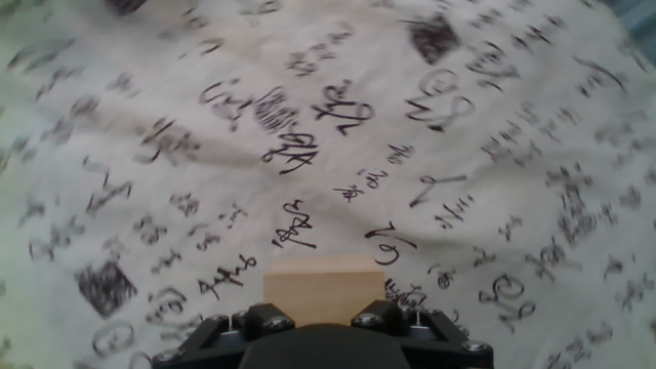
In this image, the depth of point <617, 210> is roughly 0.370m.
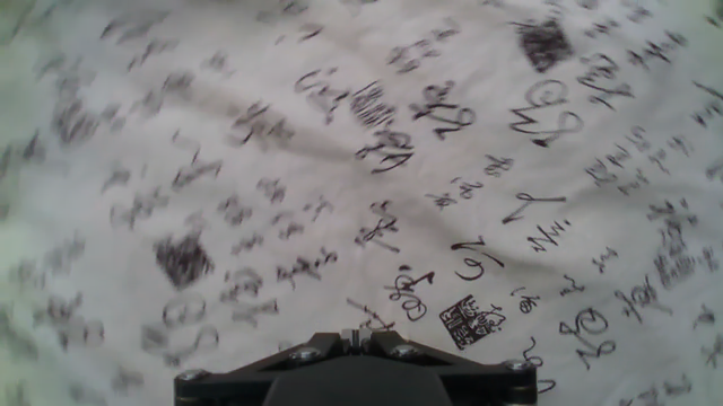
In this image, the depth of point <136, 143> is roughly 0.352m.
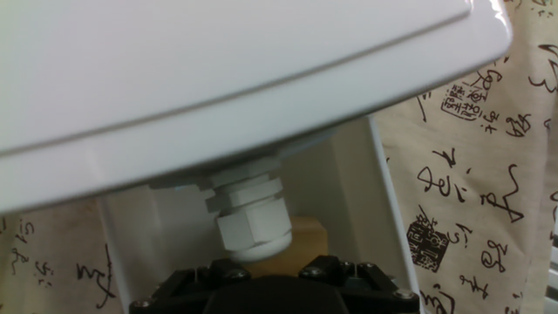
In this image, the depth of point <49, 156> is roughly 0.101m.
